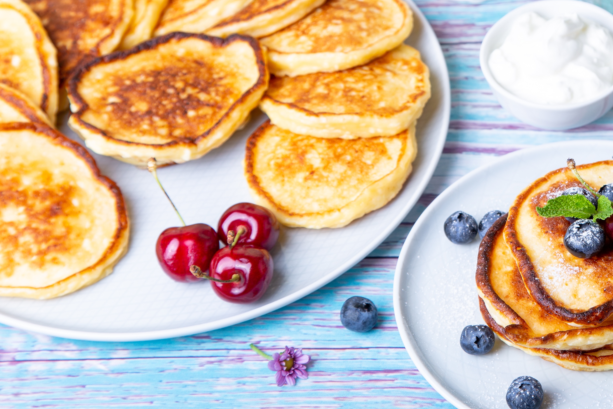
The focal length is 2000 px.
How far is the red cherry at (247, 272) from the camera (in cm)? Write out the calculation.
Opposite edges: (206, 273), (272, 273)
Physical span ≈ 3.0 cm
Apparent span = 272 - 206 = 66 px
Distance = focal length * physical span / apparent span = 2000 * 3.0 / 66 = 90.9 cm
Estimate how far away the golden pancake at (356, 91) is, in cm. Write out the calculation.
Opposite edges: (262, 109), (428, 68)
Physical span ≈ 8.4 cm
Apparent span = sqrt((428 - 262)^2 + (109 - 68)^2) = 171 px
Distance = focal length * physical span / apparent span = 2000 * 8.4 / 171 = 98.2 cm
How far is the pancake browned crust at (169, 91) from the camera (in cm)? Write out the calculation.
Opposite edges: (71, 126), (267, 66)
Physical span ≈ 10.1 cm
Apparent span = sqrt((267 - 71)^2 + (126 - 66)^2) = 205 px
Distance = focal length * physical span / apparent span = 2000 * 10.1 / 205 = 98.5 cm
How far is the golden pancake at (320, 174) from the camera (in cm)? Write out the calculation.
Opposite edges: (244, 165), (410, 172)
Physical span ≈ 7.9 cm
Apparent span = sqrt((410 - 244)^2 + (172 - 165)^2) = 166 px
Distance = focal length * physical span / apparent span = 2000 * 7.9 / 166 = 95.2 cm
